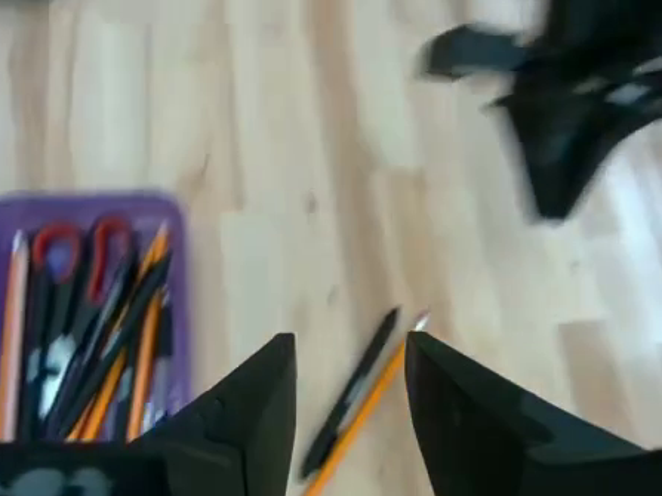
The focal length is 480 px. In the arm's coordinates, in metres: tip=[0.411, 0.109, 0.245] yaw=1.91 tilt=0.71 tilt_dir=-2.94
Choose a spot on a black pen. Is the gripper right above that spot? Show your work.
Black pen: at (325, 441)
Where the gripper would land: (287, 420)
Error right in the picture ≈ 0.026 m
Error up in the picture ≈ -0.014 m
Picture right, in the arm's axes = (cos(yaw), sin(yaw)) = (cos(1.91), sin(1.91)) = (-0.333, 0.943)
Picture up, in the arm's axes = (-sin(yaw), cos(yaw)) = (-0.943, -0.333)
Move = error right * picture right + error up * picture up = 0.026 * (-0.333, 0.943) + (-0.014) * (-0.943, -0.333) = (0.005, 0.029) m
New position = tip + move = (0.411, 0.109) + (0.005, 0.029) = (0.416, 0.138) m
Length of the move = sqrt(0.005^2 + 0.029^2) = 0.029 m
Lined up (within 0.02 m)? 0.029 >= 0.02, so no
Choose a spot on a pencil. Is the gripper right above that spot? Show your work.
Pencil: at (393, 364)
Where the gripper would land: (287, 420)
Error right in the picture ≈ 0.078 m
Error up in the picture ≈ 0.040 m
Picture right, in the arm's axes = (cos(yaw), sin(yaw)) = (cos(1.91), sin(1.91)) = (-0.333, 0.943)
Picture up, in the arm's axes = (-sin(yaw), cos(yaw)) = (-0.943, -0.333)
Move = error right * picture right + error up * picture up = 0.078 * (-0.333, 0.943) + 0.040 * (-0.943, -0.333) = (-0.064, 0.060) m
New position = tip + move = (0.411, 0.109) + (-0.064, 0.060) = (0.347, 0.169) m
Length of the move = sqrt((-0.064)^2 + 0.060^2) = 0.088 m
Lined up (within 0.02 m)? 0.088 >= 0.02, so no
